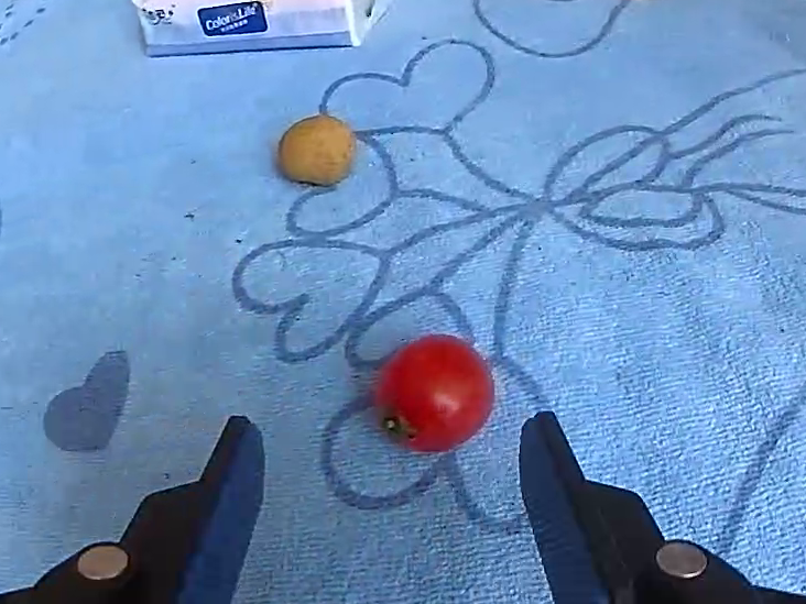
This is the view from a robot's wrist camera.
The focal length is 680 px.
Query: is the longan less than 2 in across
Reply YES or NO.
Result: YES
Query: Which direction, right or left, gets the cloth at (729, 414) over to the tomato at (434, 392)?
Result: left
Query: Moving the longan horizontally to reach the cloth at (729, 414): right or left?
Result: right
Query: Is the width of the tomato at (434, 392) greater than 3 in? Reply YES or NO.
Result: NO
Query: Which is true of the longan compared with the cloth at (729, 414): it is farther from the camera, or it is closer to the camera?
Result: farther
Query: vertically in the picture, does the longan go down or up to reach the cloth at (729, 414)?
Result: down
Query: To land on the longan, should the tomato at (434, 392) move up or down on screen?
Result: up
